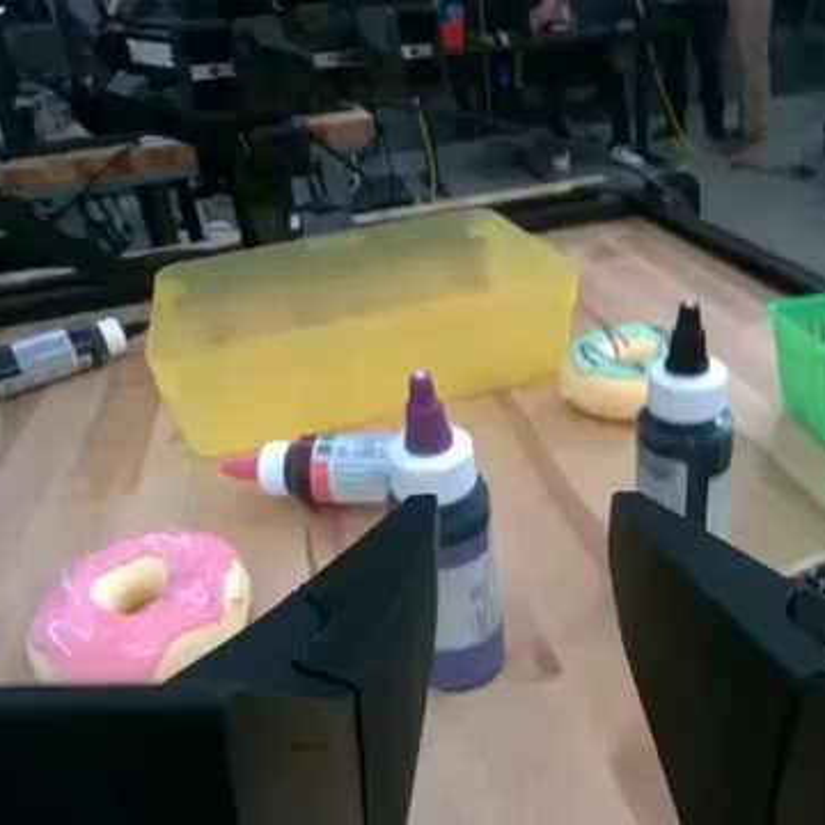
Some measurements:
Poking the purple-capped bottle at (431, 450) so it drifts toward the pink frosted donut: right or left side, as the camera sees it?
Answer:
right
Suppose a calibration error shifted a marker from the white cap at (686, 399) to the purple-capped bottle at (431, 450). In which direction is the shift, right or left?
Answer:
left
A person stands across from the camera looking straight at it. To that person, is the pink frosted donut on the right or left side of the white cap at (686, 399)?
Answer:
right
